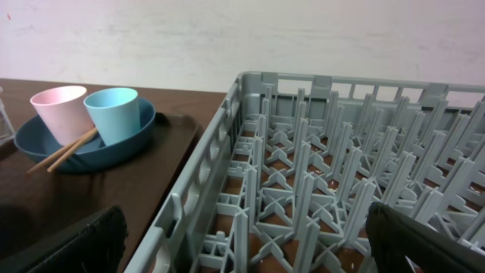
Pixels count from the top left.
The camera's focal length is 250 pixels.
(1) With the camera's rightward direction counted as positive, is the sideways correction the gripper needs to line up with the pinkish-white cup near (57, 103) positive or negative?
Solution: negative
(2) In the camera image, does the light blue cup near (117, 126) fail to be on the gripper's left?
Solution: no
